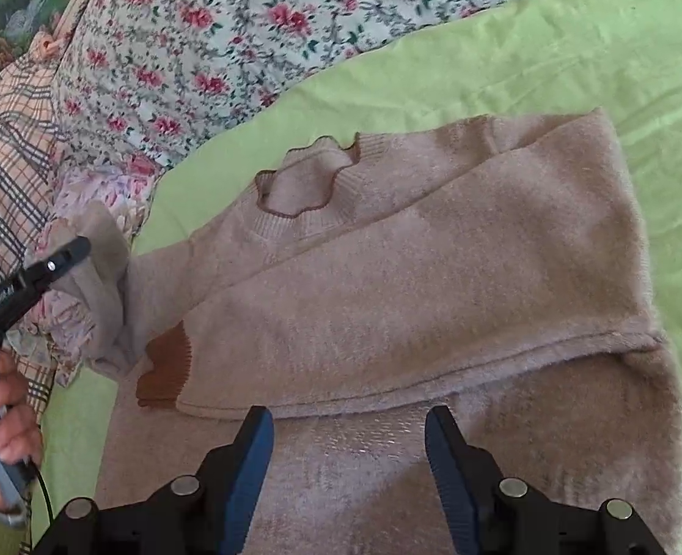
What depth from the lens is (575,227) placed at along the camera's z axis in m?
0.17

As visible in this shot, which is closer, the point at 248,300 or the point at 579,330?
the point at 579,330

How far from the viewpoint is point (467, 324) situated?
182 millimetres

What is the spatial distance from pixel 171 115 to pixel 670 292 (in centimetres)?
62.0

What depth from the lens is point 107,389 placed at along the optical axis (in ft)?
1.37

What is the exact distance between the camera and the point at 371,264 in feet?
0.81

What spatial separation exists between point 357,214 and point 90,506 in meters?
0.26

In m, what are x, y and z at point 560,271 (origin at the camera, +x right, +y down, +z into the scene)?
(0.105, -0.006, 0.161)

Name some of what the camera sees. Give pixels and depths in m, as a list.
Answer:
- pale floral garment (101, 190): 0.595 m
- beige knit sweater (413, 306): 0.209 m
- brown cuff (165, 371): 0.314 m
- floral quilt (260, 7): 0.356 m

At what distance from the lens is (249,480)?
8.2cm

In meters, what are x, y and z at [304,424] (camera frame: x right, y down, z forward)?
(-0.021, 0.083, 0.203)

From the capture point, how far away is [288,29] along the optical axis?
37.9 centimetres

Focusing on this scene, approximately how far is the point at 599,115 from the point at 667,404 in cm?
18.9

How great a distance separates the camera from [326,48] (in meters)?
0.39

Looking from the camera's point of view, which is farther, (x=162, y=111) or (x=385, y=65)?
(x=162, y=111)

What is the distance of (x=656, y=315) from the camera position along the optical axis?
0.373 ft

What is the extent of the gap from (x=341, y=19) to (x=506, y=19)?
0.598ft
